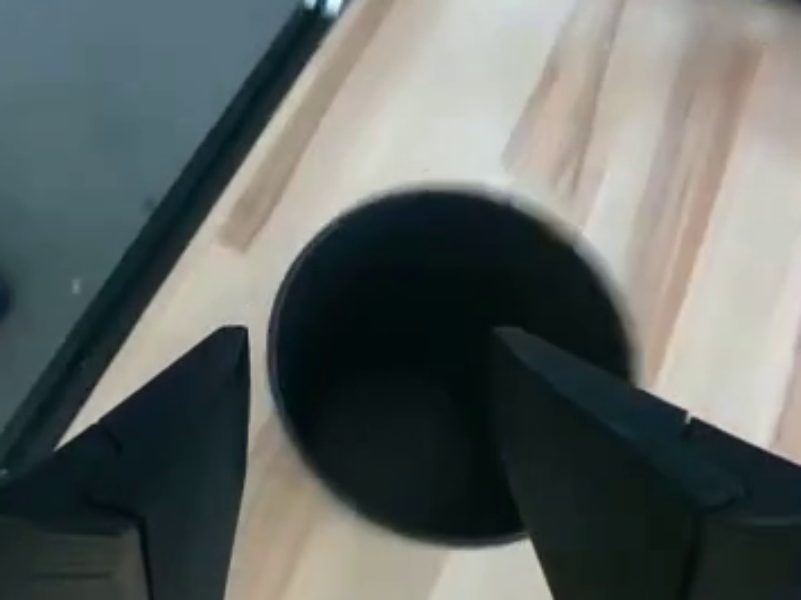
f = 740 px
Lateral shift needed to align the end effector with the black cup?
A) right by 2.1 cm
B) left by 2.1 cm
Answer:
A
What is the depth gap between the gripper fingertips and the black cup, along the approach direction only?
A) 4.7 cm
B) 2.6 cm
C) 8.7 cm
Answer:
C
